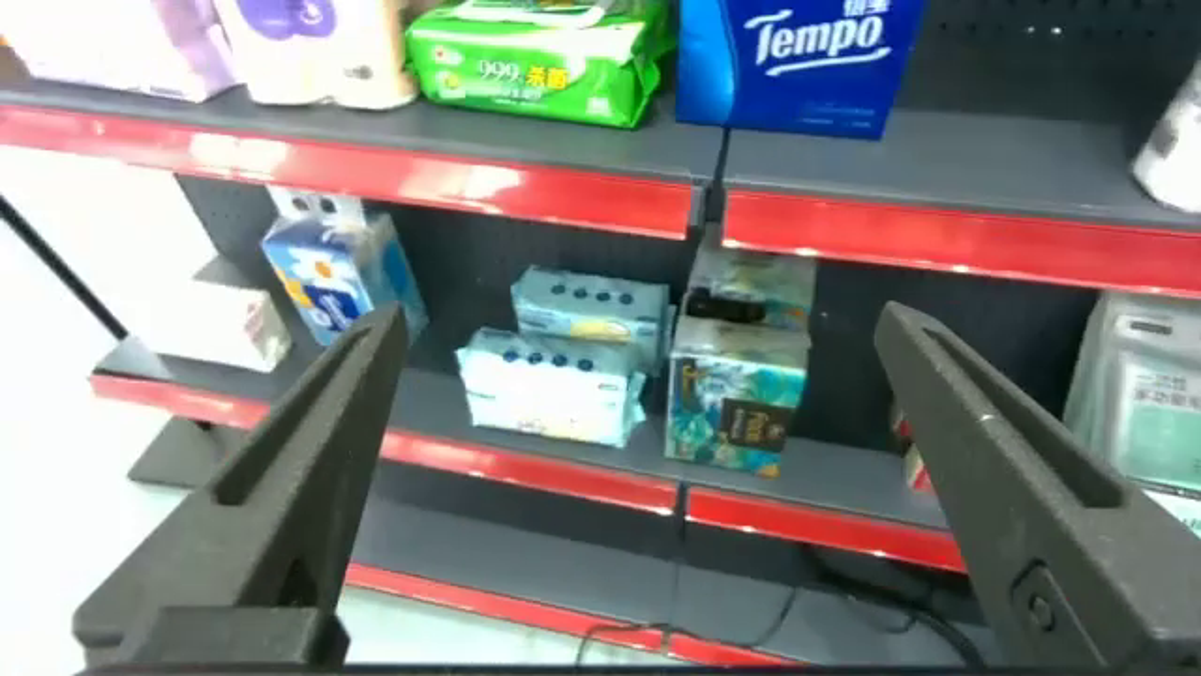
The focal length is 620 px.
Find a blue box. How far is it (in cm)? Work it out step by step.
Pixel: (790, 64)
Edge pixels: (678, 69), (903, 69)
Size in pixels = 903 - 678 = 225 px
True size: about 15.5 cm
Distance from the camera = focal length * true size / size in pixels = 620 * 15.5 / 225 = 42.7 cm
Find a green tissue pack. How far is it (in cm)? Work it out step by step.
Pixel: (535, 57)
Edge pixels: (413, 63), (655, 63)
Size in pixels = 655 - 413 = 242 px
True size: about 19.3 cm
Distance from the camera = focal length * true size / size in pixels = 620 * 19.3 / 242 = 49.4 cm
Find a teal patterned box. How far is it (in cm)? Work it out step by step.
Pixel: (740, 363)
Edge pixels: (671, 389), (798, 405)
Size in pixels = sqrt((798 - 671)^2 + (405 - 389)^2) = 128 px
True size: about 12.6 cm
Distance from the camera = focal length * true size / size in pixels = 620 * 12.6 / 128 = 61.0 cm
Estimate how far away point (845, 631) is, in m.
0.94
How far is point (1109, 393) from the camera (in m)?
0.67
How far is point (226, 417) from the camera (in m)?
0.83
